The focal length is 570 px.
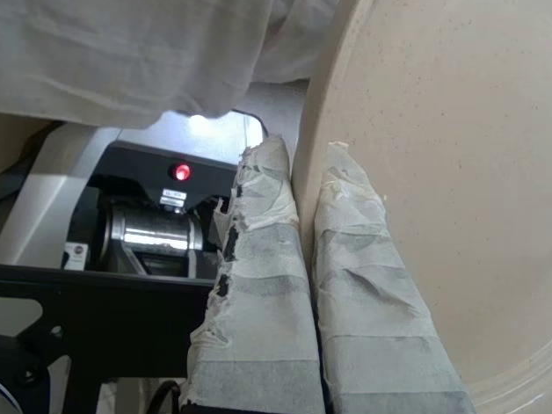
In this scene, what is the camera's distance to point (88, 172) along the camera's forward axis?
859 mm

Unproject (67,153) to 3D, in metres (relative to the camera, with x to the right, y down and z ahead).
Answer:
(-0.313, -0.081, 0.836)

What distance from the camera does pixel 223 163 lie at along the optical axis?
962 millimetres

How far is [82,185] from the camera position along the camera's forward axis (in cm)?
86.0

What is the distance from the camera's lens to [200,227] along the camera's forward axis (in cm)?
99.2

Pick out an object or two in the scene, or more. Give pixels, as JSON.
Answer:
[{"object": "plate", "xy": [532, 135]}]

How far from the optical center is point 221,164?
95.7 centimetres

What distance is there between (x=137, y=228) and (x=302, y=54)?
393 mm

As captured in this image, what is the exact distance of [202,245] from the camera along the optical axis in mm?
977

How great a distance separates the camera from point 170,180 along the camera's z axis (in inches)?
36.82

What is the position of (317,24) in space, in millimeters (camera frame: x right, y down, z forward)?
(52, -232, 715)

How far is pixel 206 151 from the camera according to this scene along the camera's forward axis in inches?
37.47
